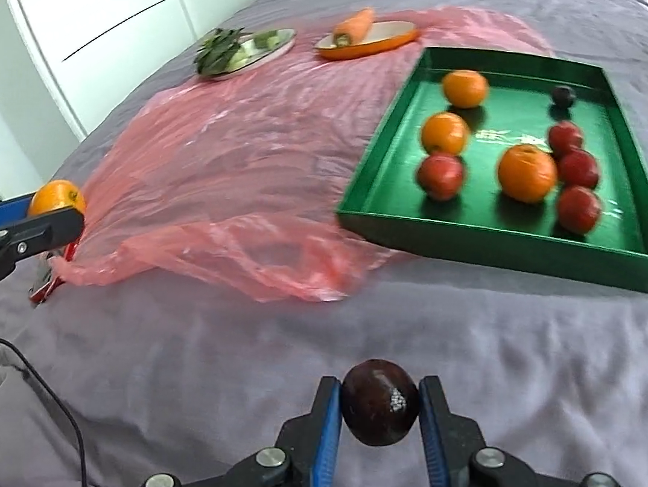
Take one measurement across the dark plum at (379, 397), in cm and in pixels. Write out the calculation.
Actual size ≈ 2.7 cm
Opposite edges: (378, 358), (382, 446)
Size in the image = √((382 - 378)² + (446 - 358)²) = 88 px
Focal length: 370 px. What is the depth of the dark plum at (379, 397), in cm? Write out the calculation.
Depth = focal length · actual size / size in the image = 370 · 2.7 / 88 = 11.4 cm
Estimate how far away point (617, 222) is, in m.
0.23
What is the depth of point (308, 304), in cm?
22.8
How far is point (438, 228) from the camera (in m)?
0.22
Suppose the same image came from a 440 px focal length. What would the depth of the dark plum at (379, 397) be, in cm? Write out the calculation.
Depth = focal length · actual size / size in the image = 440 · 2.7 / 88 = 13.5 cm
